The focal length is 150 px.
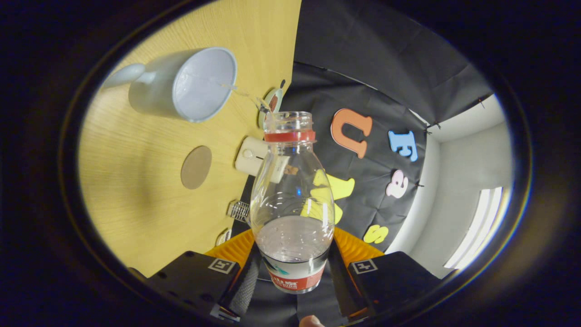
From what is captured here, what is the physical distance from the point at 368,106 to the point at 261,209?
1127 millimetres

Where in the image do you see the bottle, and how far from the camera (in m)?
(292, 204), 0.090 m

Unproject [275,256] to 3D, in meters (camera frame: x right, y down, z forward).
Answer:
(-0.015, 0.075, 0.093)

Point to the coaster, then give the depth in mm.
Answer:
(196, 167), 296 mm

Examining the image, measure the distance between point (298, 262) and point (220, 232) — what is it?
2.000 feet

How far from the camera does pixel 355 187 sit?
35.22 inches

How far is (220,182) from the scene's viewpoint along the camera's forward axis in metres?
0.446

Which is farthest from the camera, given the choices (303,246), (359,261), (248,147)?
(248,147)

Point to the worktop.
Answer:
[131, 181]

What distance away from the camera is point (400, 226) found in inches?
40.94

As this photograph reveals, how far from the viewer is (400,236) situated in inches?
44.17

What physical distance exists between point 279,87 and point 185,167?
2.120ft

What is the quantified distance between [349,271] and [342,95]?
106.0 cm

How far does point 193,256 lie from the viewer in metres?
0.064

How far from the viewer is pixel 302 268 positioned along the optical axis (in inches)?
3.61

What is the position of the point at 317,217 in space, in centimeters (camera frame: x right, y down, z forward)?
(1.4, 3.6, 9.1)

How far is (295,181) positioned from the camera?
9.1 cm

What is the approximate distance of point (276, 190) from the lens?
0.092 metres

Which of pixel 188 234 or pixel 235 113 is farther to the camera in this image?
pixel 235 113

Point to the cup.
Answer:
(184,86)

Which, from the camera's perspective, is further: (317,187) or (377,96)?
(377,96)
